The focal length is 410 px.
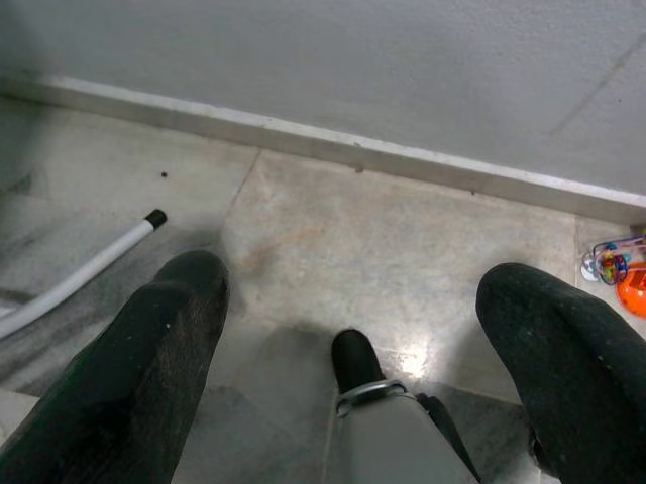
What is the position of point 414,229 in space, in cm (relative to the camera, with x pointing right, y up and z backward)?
(14.5, 2.3, -68.7)

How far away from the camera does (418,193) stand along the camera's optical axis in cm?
69.6

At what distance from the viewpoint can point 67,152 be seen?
74.6 cm

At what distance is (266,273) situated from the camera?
681 millimetres

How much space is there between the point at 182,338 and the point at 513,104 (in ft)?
1.58

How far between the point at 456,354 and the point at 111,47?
26.30 inches

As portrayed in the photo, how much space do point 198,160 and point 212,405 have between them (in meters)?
0.41

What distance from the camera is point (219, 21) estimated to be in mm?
438

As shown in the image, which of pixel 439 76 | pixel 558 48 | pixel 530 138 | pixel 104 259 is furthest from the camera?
pixel 104 259

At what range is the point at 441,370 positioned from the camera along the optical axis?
25.47 inches

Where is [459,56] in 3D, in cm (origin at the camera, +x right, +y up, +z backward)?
(13.2, 18.5, -40.6)

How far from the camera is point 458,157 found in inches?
24.01

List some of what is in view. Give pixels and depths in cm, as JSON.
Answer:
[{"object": "floor", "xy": [404, 253], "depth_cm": 68.0}]

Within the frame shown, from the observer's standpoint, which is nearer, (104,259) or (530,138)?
(530,138)

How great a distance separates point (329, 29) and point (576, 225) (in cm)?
52.9

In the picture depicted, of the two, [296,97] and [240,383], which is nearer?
[296,97]

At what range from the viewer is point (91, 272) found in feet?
2.01

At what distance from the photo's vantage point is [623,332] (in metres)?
0.07
